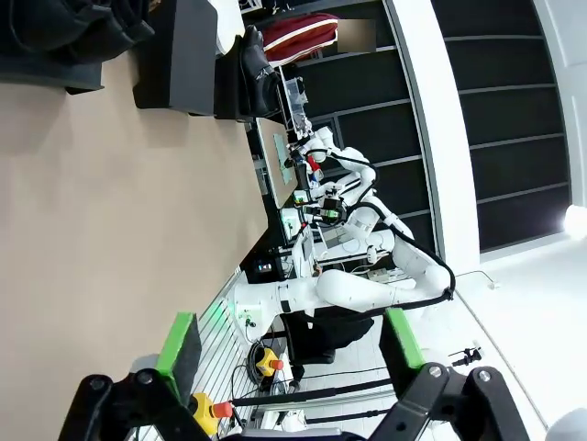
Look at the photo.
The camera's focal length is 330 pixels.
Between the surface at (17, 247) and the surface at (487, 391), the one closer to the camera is the surface at (487, 391).
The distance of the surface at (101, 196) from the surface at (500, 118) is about 490.0 centimetres.
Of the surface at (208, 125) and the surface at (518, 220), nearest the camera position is the surface at (208, 125).
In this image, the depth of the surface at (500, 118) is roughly 384.8 centimetres.
